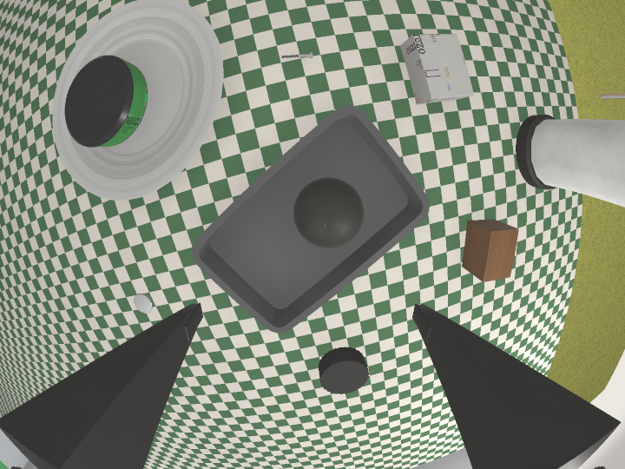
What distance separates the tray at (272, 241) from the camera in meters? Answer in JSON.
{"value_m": 0.256}
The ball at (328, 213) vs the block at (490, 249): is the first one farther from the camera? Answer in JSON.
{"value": false}
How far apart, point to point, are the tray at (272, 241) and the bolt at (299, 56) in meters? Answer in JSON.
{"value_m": 0.171}
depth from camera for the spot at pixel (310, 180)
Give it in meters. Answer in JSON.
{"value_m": 0.243}
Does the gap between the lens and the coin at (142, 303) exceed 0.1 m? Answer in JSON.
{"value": true}
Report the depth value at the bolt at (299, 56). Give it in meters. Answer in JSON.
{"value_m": 0.209}
